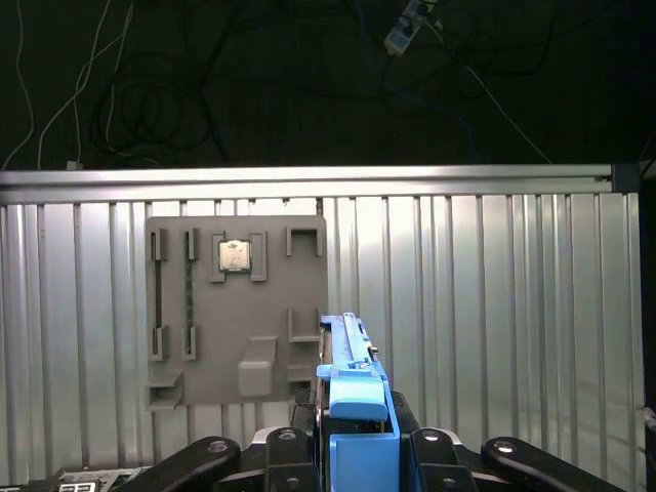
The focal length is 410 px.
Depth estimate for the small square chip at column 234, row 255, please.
around 0.457 m
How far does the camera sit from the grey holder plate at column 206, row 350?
around 0.465 m
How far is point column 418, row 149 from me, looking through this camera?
around 1.358 m
